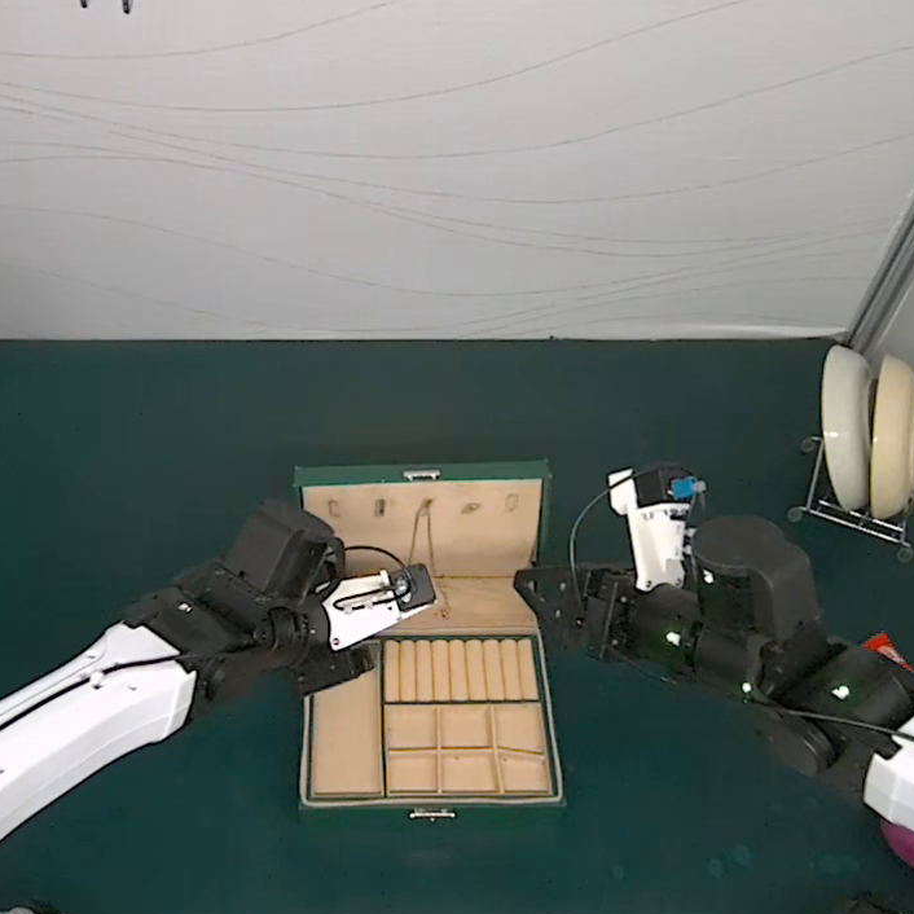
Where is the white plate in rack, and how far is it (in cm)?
(847, 372), 98.0 cm
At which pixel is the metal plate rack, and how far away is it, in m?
(893, 531), 1.016 m
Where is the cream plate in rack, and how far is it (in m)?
(897, 421), 0.942 m
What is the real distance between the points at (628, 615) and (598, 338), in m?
0.649
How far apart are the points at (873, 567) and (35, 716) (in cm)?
88.9
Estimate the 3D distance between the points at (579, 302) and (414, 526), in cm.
48.5
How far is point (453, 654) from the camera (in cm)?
90.3
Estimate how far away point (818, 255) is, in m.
1.175
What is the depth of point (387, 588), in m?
0.728
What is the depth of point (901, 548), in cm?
102.1
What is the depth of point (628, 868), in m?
0.828
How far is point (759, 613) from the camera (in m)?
0.586
